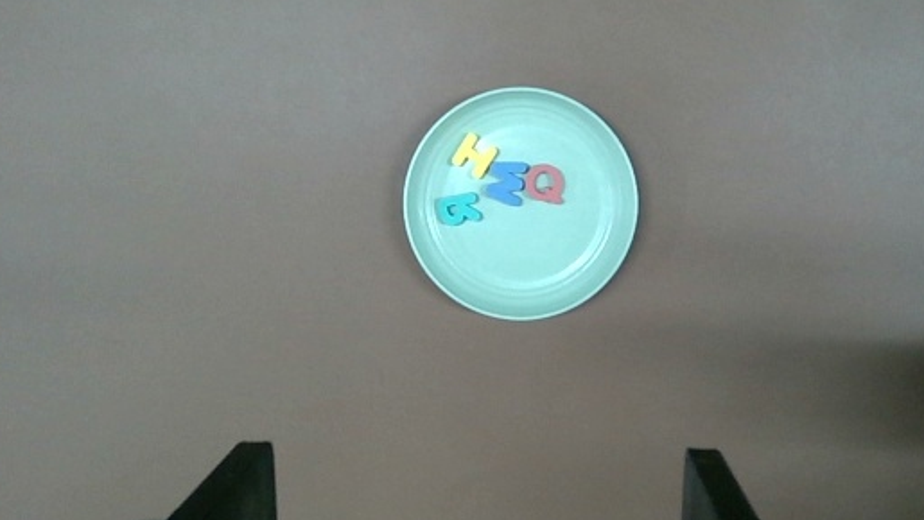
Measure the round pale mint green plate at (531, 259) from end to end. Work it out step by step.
Actual span ≈ 20.0 cm
Opposite edges: (404, 204), (637, 204)
Span in the image = 637 - 404 = 233 px
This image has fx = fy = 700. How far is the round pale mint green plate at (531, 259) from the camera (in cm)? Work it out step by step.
Depth = focal length × actual span / span in the image = 700 × 20.0 / 233 = 60.1 cm
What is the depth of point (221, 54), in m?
0.606
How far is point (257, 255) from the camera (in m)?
0.626
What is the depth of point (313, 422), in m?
0.643
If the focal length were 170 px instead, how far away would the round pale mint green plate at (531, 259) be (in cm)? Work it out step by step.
Depth = focal length × actual span / span in the image = 170 × 20.0 / 233 = 14.6 cm
